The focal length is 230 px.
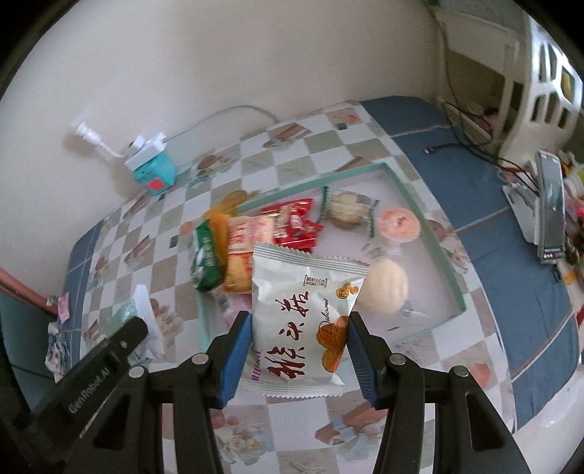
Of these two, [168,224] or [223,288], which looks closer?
[223,288]

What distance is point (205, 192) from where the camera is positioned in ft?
1.333

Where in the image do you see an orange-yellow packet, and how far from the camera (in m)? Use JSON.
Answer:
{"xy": [242, 255], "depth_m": 0.226}

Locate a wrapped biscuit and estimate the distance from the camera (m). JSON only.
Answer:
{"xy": [346, 208], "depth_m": 0.277}

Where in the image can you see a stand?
(551, 208)

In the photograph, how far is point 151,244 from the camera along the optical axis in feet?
1.272

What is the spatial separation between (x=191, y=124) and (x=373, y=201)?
1.409ft

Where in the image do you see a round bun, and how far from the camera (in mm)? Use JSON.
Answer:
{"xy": [383, 288], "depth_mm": 195}

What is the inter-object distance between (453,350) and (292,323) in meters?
0.206

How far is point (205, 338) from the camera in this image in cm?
25.7

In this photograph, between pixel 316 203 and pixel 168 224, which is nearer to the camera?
pixel 316 203

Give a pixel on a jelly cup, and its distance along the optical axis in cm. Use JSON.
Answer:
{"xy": [399, 222], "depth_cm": 23.1}

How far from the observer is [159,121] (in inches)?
14.58

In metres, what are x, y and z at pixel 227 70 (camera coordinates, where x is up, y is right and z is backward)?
(0.382, -0.140, -0.326)

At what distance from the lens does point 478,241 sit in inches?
9.09

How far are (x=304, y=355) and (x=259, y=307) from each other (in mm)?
34

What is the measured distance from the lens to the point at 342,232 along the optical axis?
287mm

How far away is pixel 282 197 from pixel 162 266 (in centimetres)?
24.4

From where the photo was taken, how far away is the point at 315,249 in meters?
0.287

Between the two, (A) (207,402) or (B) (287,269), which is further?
(B) (287,269)

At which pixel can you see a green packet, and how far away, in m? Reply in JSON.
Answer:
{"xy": [204, 255], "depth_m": 0.256}

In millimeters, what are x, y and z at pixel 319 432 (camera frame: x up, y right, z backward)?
(-189, 25, -186)

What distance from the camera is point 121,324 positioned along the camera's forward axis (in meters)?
0.134
